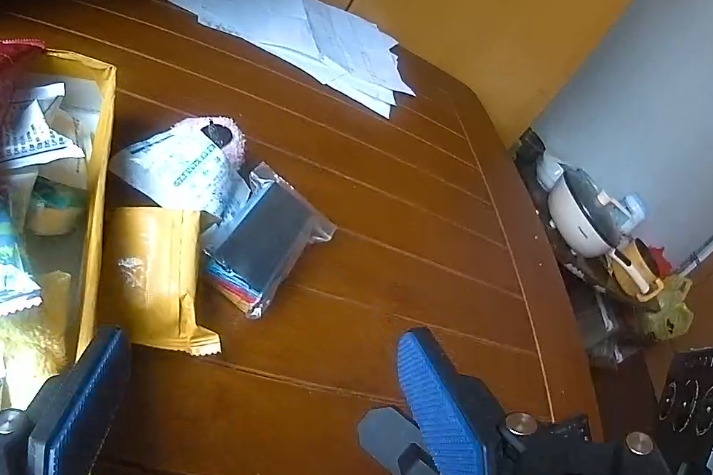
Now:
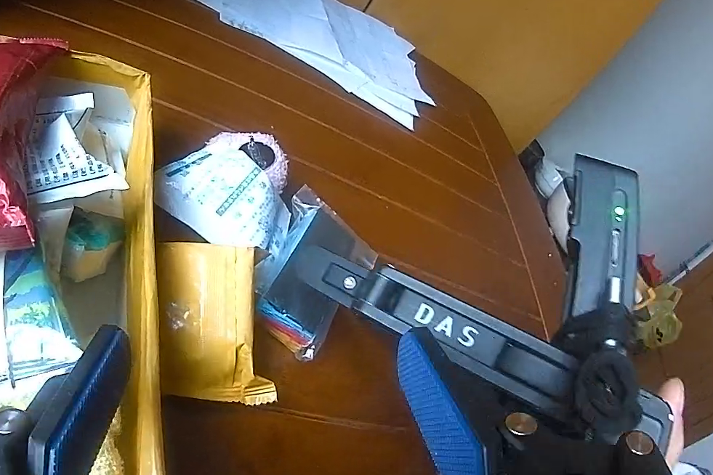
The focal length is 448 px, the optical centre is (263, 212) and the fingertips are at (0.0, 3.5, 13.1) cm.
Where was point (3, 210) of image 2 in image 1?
out of view
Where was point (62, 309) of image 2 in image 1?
[23, 252]
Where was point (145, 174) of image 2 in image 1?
[104, 147]
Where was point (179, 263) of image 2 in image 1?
[132, 224]
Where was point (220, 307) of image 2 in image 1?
[166, 262]
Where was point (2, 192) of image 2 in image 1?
out of view
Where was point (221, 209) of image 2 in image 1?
[177, 181]
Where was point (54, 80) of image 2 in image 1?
[30, 76]
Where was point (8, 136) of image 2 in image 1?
out of view
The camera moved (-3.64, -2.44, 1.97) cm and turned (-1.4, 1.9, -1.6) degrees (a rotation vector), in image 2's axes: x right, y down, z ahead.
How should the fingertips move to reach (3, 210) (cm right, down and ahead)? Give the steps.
In image 1: out of view, so can't triangulate
Estimated depth ≈ 11.8 cm
Right of the camera ≈ -7.8 cm
Down from the camera ≈ -0.1 cm
From the fingertips = (right, down, depth) − fingertips = (-7.8, -0.1, 11.8) − (0.0, 3.5, 13.1) = (-7.8, -3.6, -1.3) cm
If I closed now, would that point be between the fingertips? no
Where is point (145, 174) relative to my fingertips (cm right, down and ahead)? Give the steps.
In image 1: (104, 147)
Lens distortion: too large to triangulate
Estimated depth ≈ 19.8 cm
Right of the camera ≈ -5.4 cm
Down from the camera ≈ -1.7 cm
From the fingertips = (right, down, depth) − fingertips = (-5.4, -1.7, 19.8) − (0.0, 3.5, 13.1) = (-5.4, -5.2, 6.7) cm
If I closed now, would that point be between the fingertips? no
